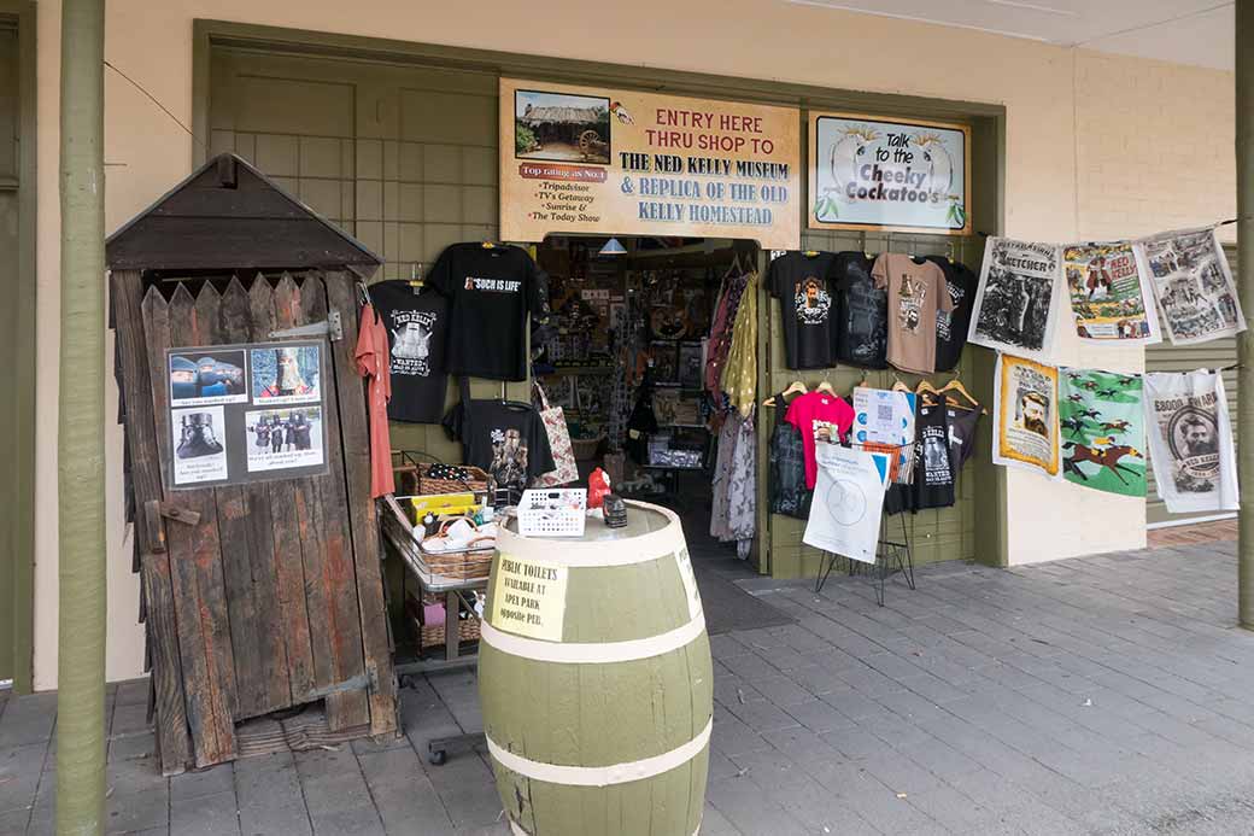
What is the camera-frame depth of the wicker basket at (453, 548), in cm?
386.3
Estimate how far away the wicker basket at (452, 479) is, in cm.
488.7
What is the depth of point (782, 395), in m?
6.504
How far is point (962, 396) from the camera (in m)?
7.008
